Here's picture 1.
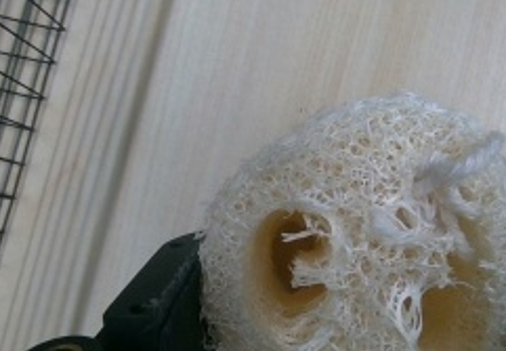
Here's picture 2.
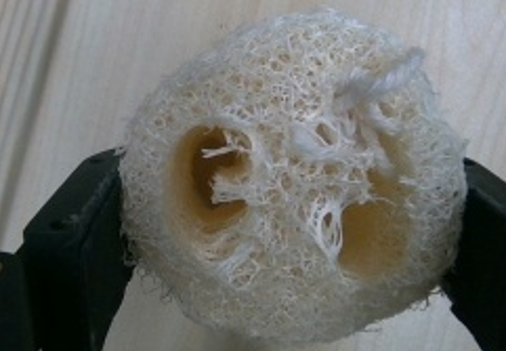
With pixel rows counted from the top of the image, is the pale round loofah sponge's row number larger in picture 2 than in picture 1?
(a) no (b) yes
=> (a) no
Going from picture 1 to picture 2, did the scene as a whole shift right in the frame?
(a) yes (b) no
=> (b) no
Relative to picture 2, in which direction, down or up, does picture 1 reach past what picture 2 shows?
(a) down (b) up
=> (b) up
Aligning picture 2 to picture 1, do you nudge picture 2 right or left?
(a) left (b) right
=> (b) right
